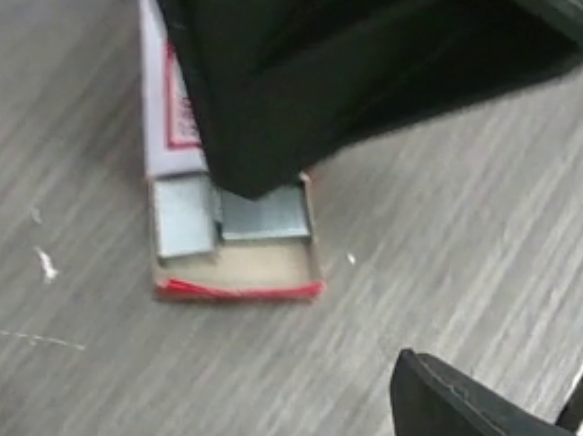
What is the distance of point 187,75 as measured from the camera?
0.445 ft

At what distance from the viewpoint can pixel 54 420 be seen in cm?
17.8

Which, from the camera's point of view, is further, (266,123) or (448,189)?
(448,189)

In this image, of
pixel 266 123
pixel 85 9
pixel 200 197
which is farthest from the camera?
pixel 85 9

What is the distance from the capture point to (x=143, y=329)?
188mm

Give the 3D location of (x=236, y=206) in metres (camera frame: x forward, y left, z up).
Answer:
(0.192, 0.013, 0.002)

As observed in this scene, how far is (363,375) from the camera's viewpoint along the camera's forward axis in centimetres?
19.0

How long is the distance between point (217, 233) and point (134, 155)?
32 millimetres

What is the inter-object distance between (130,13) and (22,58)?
0.030 meters

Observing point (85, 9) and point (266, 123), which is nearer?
point (266, 123)

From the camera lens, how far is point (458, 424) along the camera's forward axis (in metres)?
0.114

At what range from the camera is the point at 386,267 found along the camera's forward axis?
7.85 inches

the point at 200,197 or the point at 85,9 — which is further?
the point at 85,9

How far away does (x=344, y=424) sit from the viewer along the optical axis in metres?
0.185

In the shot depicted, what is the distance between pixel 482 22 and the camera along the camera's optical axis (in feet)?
0.413

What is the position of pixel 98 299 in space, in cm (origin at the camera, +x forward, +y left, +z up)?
(18.9, 4.5, -1.9)

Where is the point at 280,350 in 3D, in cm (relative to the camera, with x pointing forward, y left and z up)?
(19.0, 0.3, -3.0)

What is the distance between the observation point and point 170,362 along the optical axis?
7.32 inches

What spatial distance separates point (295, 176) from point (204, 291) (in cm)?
3.9

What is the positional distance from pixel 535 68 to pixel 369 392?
0.092 m

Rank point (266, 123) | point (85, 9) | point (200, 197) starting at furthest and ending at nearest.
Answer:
1. point (85, 9)
2. point (200, 197)
3. point (266, 123)

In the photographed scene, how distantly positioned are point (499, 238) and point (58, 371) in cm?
10.9
